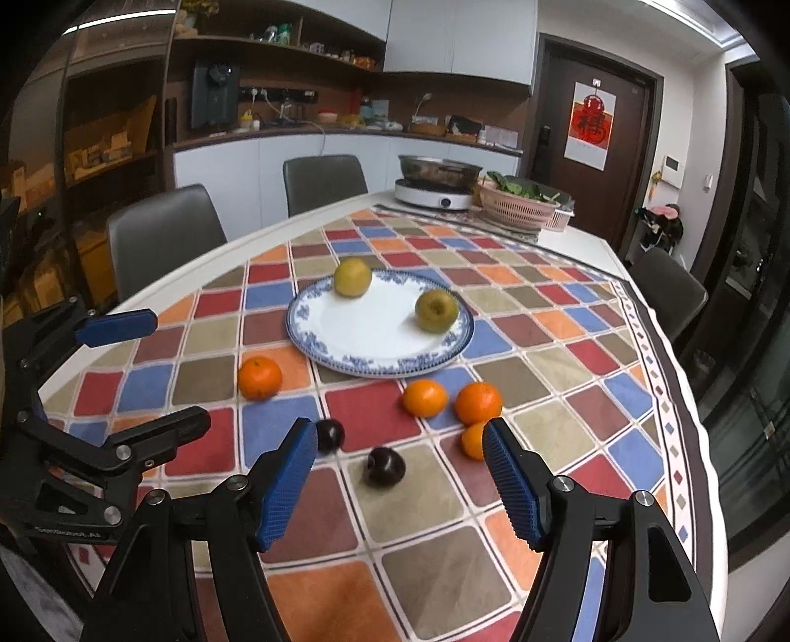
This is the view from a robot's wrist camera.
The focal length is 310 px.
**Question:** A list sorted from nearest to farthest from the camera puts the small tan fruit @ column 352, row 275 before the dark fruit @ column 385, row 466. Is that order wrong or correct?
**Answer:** wrong

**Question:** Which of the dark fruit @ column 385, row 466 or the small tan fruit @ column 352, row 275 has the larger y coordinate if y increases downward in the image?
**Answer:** the dark fruit

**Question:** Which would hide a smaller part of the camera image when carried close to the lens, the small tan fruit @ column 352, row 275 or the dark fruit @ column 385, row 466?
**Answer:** the dark fruit

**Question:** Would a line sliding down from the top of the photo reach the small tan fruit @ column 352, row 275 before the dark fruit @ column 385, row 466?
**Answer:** yes

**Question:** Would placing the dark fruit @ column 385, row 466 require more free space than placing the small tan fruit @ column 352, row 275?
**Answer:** no

